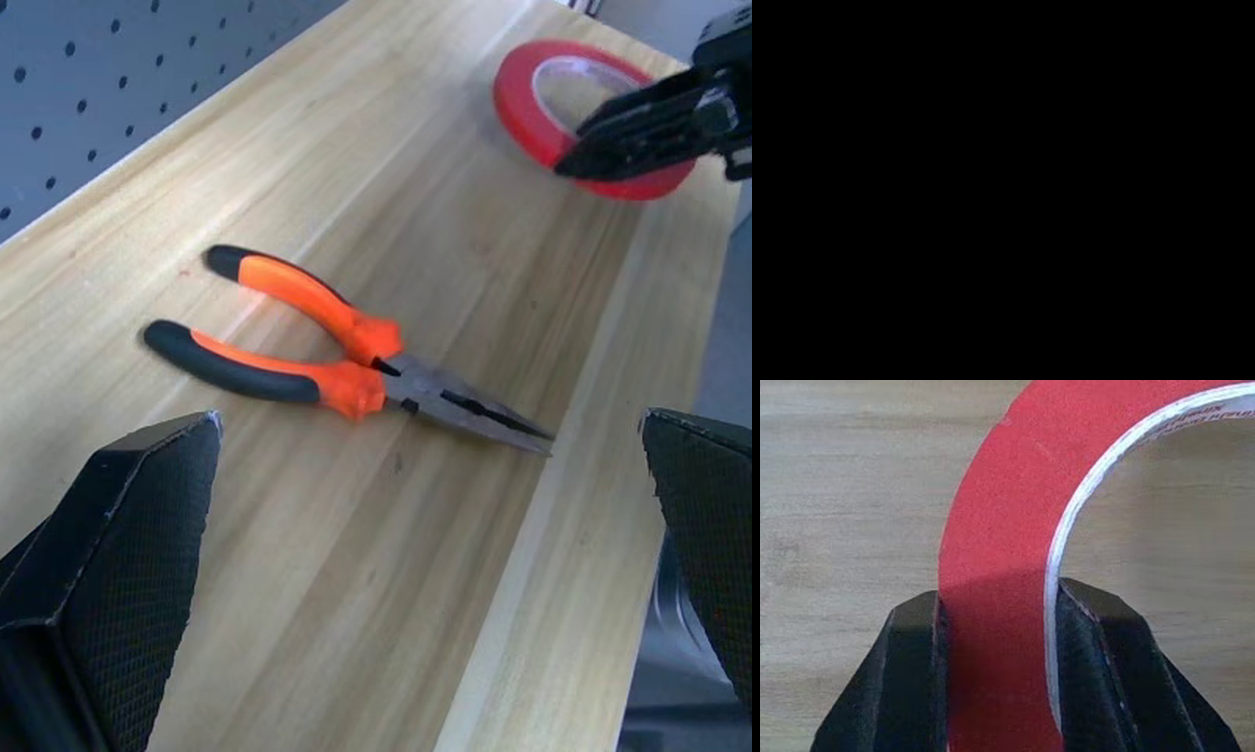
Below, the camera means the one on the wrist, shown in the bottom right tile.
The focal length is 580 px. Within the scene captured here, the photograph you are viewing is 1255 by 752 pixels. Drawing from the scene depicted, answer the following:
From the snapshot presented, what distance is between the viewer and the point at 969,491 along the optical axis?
0.317 feet

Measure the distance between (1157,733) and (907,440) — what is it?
4.00 inches

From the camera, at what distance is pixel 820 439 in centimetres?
14.2

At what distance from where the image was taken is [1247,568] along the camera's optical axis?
5.44 inches

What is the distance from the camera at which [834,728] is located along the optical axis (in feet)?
0.21

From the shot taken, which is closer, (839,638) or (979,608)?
(979,608)

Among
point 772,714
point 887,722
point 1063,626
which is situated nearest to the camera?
point 887,722

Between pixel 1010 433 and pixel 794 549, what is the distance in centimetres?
6.9

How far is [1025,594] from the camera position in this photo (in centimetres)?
9.4

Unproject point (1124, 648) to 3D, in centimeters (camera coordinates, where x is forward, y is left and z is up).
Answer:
(7.6, -1.5, -1.0)

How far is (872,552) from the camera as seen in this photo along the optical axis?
13.9 cm

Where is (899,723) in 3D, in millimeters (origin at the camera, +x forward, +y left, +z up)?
(63, 12, -17)

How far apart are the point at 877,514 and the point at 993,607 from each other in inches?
2.34

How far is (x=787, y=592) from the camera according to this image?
13.7cm

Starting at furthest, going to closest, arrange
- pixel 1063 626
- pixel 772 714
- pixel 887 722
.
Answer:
pixel 772 714
pixel 1063 626
pixel 887 722

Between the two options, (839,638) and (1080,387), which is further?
(839,638)

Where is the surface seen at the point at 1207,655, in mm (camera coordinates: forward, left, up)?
(136, -45, -20)

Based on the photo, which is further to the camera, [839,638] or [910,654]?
[839,638]

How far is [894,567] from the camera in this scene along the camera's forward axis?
13.9cm

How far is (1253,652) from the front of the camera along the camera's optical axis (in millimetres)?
137

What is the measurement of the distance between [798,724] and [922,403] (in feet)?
0.28

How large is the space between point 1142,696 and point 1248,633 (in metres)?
0.08
